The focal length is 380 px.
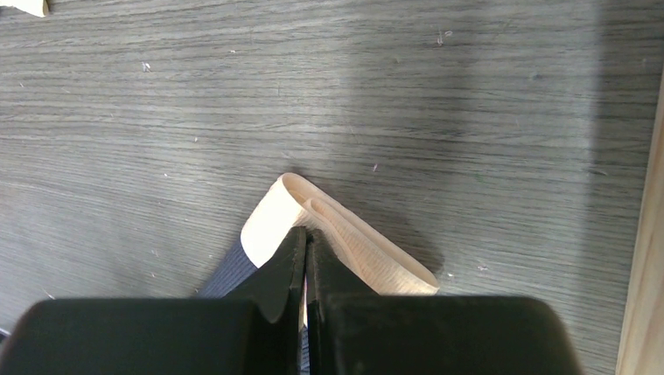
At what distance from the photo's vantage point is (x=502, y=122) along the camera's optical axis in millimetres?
113

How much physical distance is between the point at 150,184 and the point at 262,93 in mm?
90

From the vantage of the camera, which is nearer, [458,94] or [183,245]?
[458,94]

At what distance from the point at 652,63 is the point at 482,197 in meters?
0.05

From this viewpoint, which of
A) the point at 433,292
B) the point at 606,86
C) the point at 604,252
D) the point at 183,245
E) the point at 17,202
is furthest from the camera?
the point at 17,202

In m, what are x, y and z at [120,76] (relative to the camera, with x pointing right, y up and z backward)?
(-0.093, 0.049, -0.161)

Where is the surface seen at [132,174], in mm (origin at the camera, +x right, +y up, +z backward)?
(-104, 7, -191)

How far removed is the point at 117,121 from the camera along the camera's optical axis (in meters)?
0.17

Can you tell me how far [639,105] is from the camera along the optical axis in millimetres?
99

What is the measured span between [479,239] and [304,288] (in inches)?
2.78

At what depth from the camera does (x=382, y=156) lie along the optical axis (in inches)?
5.22

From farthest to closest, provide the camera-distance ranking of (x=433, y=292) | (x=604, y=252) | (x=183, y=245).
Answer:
1. (x=183, y=245)
2. (x=433, y=292)
3. (x=604, y=252)

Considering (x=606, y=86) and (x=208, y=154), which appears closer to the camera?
(x=606, y=86)

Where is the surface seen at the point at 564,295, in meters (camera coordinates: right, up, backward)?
(0.079, -0.037, -0.132)

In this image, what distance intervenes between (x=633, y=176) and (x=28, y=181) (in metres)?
0.31

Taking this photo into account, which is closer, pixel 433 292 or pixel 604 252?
pixel 604 252

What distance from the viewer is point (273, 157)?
15.1 cm

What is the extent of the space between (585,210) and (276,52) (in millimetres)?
109

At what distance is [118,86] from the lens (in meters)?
0.16

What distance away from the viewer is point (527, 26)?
10.0cm

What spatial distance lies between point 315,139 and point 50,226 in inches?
9.06

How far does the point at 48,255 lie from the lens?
0.28m

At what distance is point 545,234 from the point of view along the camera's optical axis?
0.12 meters
